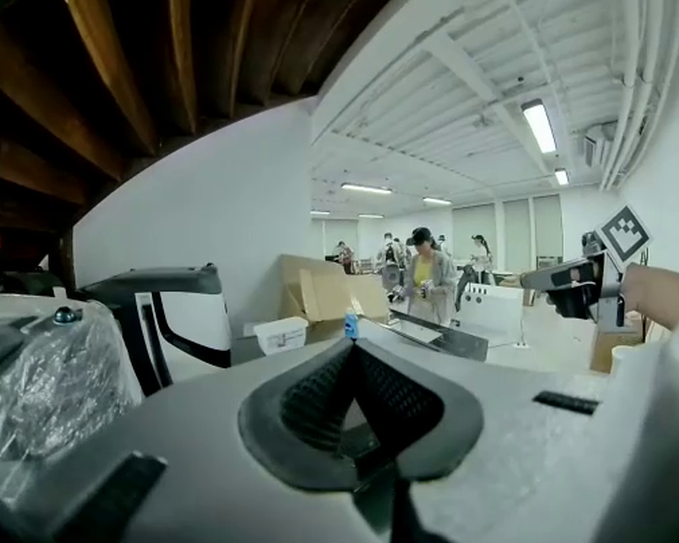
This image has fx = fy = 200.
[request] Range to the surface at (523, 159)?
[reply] 2.29 m
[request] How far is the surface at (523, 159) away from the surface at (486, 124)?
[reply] 2.13 m
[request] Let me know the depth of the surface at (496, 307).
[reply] 2.77 m
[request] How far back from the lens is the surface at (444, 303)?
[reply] 1.60 m
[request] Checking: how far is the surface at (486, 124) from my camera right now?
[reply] 1.24 m
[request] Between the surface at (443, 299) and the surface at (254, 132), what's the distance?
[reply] 1.98 m
